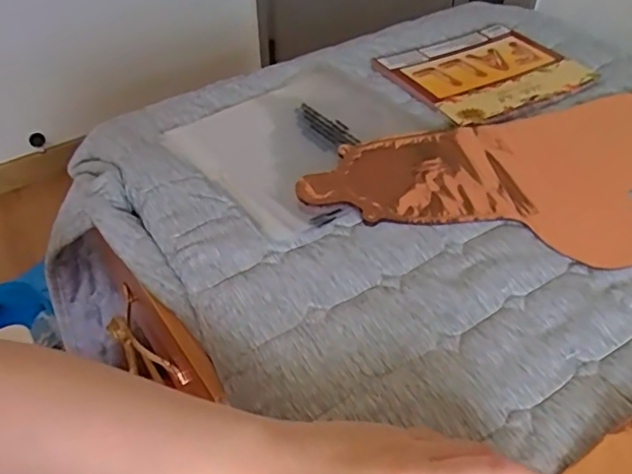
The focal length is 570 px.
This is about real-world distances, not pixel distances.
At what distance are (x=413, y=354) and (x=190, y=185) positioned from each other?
25.0cm

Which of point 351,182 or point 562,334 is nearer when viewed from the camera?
point 562,334

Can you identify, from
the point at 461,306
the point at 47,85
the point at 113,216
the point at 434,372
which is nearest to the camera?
the point at 434,372

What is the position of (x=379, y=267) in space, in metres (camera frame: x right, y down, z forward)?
(0.049, 0.023, 0.443)

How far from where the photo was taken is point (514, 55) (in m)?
0.673

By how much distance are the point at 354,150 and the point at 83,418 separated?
323 millimetres

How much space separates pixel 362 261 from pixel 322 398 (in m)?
0.121

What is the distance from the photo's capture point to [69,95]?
157.0 centimetres

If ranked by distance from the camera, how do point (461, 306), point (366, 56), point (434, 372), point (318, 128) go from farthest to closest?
point (366, 56)
point (318, 128)
point (461, 306)
point (434, 372)

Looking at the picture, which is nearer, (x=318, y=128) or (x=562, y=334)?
(x=562, y=334)

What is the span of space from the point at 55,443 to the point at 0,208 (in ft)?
4.865

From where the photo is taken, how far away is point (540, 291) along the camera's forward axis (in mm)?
421

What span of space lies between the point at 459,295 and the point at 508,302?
1.43 inches

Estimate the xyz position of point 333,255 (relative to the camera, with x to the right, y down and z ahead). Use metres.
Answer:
(0.014, 0.015, 0.447)

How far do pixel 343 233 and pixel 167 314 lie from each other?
0.159 m

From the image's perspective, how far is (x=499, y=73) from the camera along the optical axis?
2.120 ft

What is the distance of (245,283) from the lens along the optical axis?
427mm

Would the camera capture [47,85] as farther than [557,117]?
Yes

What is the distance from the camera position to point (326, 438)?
30.5cm

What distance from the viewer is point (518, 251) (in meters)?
0.450

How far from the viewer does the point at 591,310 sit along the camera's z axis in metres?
0.408

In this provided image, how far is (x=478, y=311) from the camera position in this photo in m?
0.406

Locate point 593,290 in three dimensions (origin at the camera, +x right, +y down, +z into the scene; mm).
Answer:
(205, 39, 422)
